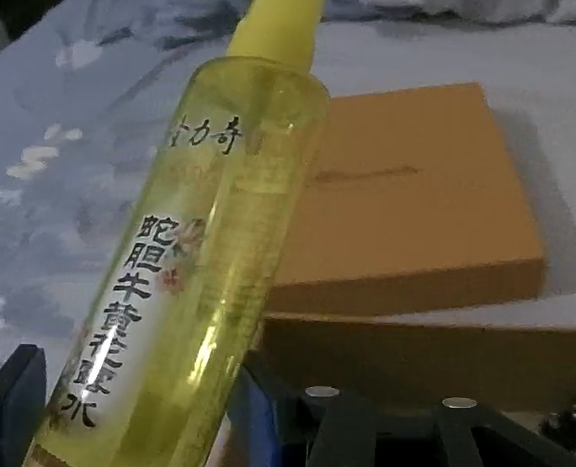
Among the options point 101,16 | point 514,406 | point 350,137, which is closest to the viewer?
point 514,406

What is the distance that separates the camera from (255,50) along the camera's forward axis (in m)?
0.139

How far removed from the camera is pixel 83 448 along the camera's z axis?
0.354 ft

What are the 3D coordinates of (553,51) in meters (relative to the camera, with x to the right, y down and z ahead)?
(0.343, -0.217, 0.724)

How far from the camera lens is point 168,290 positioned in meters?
0.117

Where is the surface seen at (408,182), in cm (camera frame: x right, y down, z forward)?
(10.4, -4.3, 53.6)

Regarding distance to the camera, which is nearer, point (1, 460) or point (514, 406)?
point (1, 460)

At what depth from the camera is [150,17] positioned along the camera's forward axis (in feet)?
2.993

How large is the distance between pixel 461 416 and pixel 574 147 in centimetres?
59.2

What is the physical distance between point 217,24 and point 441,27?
12.35 inches

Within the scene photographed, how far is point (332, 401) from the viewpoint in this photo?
0.098m

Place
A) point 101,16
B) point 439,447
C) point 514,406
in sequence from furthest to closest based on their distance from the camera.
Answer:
1. point 101,16
2. point 514,406
3. point 439,447

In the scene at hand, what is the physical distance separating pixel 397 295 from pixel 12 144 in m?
0.549

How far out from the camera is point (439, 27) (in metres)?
0.800

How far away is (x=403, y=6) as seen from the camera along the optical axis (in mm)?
789

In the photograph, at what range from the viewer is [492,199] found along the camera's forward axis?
507 millimetres

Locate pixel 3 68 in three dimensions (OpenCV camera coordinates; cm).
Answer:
(-45.6, -27.3, 93.6)

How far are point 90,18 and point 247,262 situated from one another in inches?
39.66

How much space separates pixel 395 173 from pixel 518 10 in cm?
38.9

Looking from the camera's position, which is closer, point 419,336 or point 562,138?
point 419,336

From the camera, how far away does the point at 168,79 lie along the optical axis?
0.805 m

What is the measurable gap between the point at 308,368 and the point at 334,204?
0.166m

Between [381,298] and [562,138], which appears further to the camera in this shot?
[562,138]
